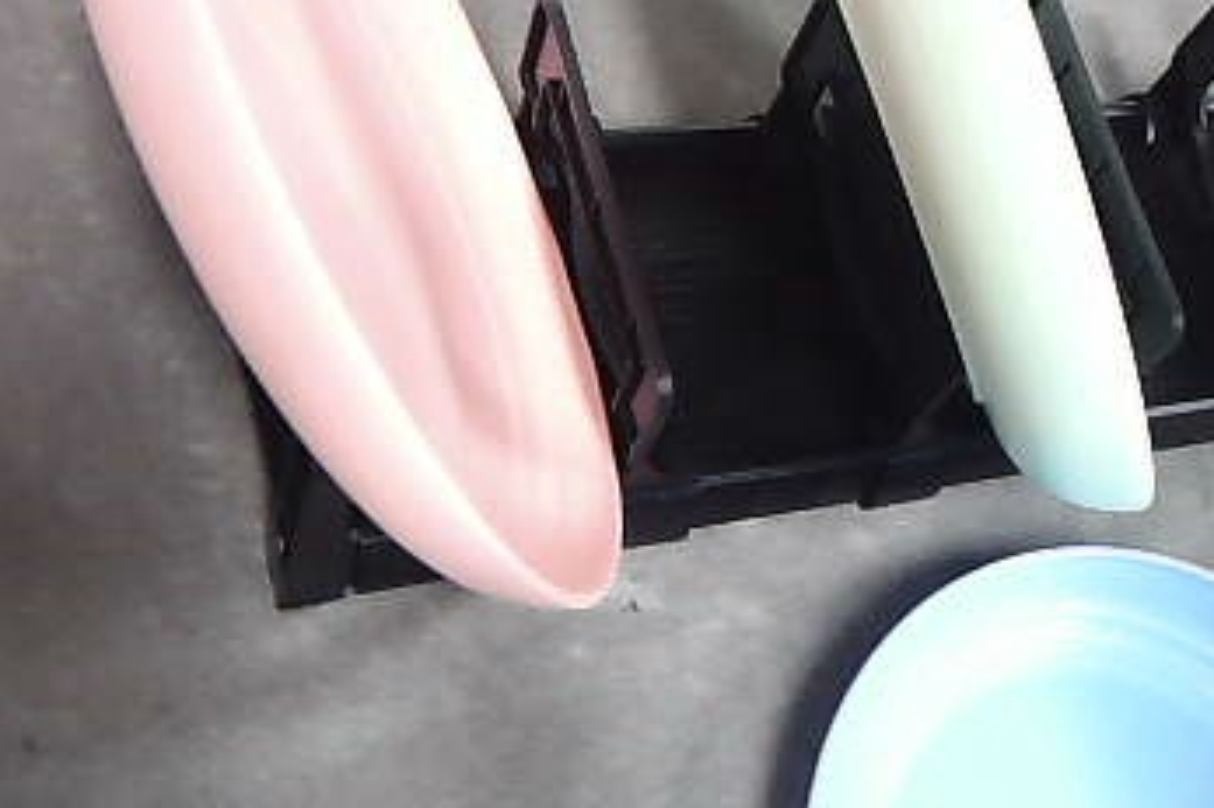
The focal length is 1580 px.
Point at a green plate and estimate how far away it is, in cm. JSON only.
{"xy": [967, 117], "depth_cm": 29.1}
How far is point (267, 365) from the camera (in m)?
0.26
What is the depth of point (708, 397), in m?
0.43
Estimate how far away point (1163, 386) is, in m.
0.47
